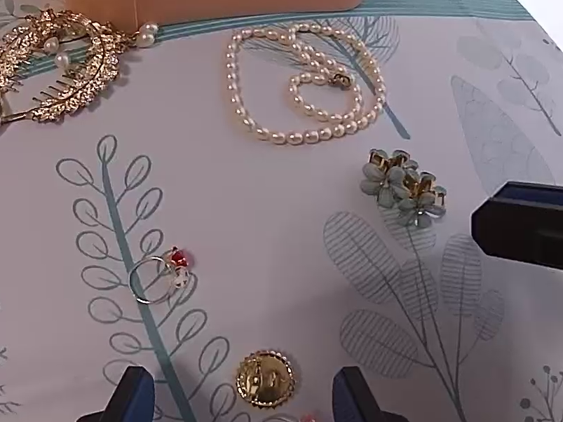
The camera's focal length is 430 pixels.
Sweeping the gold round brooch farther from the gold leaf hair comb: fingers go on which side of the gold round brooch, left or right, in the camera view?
left
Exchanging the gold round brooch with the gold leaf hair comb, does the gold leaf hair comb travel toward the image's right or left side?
right
